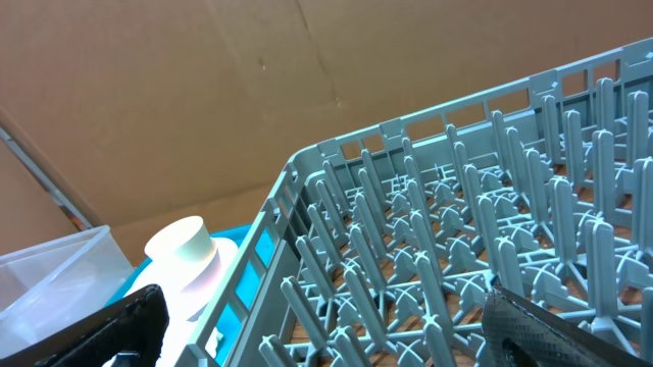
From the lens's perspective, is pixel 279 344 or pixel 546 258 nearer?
pixel 279 344

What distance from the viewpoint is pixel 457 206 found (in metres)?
0.377

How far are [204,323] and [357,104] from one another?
444mm

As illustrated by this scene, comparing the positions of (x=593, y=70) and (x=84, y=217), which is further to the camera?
(x=84, y=217)

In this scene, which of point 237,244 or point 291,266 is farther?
point 237,244

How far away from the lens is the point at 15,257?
614 mm

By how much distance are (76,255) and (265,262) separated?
0.963ft

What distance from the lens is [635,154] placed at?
0.995ft

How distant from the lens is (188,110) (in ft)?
2.204

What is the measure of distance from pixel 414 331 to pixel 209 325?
0.512 feet

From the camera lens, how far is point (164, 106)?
26.78 inches

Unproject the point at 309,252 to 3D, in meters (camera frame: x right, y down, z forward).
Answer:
(-0.013, 0.067, 0.318)

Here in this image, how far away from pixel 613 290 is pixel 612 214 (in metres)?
0.106

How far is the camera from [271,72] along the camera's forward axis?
587mm

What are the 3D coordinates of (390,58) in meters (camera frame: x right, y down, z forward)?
(0.107, -0.199, 0.530)

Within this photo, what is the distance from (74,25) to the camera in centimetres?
63.5

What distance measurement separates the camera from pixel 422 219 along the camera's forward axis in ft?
0.941
